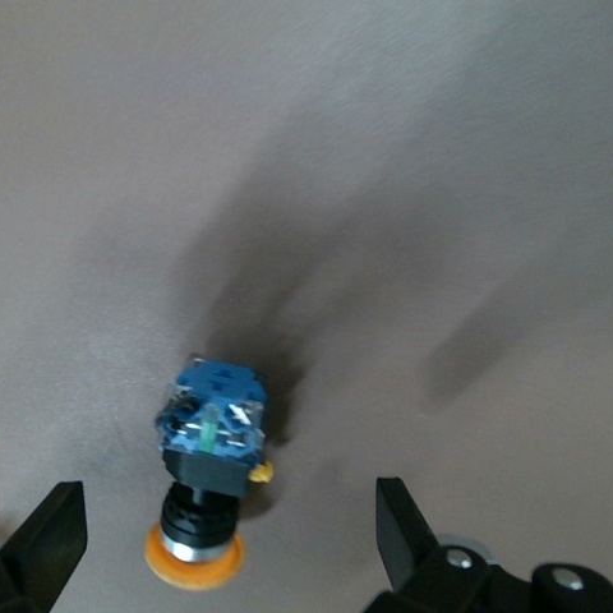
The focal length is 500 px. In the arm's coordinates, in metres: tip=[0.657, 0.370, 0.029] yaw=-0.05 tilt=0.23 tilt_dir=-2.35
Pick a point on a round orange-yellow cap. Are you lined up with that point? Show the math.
Round orange-yellow cap: pixel (192, 568)
Spot straight below the gripper: (234, 478)
Offset right in the picture ≈ -0.016 m
Offset up in the picture ≈ -0.038 m
Picture right, in the arm's axes = (cos(yaw), sin(yaw)) = (cos(-0.05), sin(-0.05)) = (0.999, -0.050)
Picture up, in the arm's axes = (-sin(yaw), cos(yaw)) = (0.050, 0.999)
Move = offset right · picture right + offset up · picture up = -0.016 · (0.999, -0.050) + (-0.038) · (0.050, 0.999) = (-0.018, -0.037) m
Goal = tip + move = (0.657, 0.370) + (-0.018, -0.037) = (0.639, 0.333) m
Distance to move = √((-0.018)² + (-0.037)²) = 0.041 m
Lined up (within 0.02 m)? 0.041 ≥ 0.02, so no
